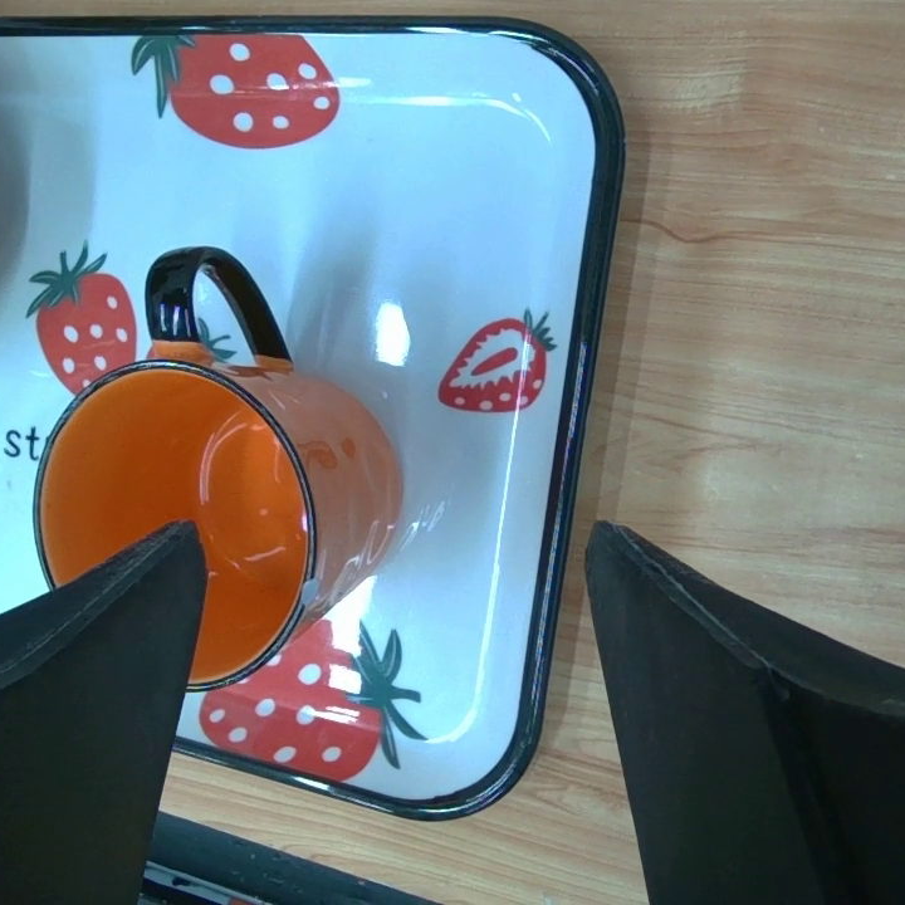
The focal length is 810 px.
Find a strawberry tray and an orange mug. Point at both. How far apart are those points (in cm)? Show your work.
Strawberry tray: pixel (386, 152), depth: about 27.6 cm
Orange mug: pixel (240, 450), depth: about 29.3 cm
Gap across the image: about 11.5 cm
Depth gap = 29.3 - 27.6 = 1.7 cm
Straight-line distance = sqrt(gap across the image^2 + depth gap^2) = sqrt(11.5^2 + 1.7^2) = 11.6 cm
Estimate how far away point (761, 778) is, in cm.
7.7
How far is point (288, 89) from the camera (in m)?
0.284
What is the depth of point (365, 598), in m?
0.295
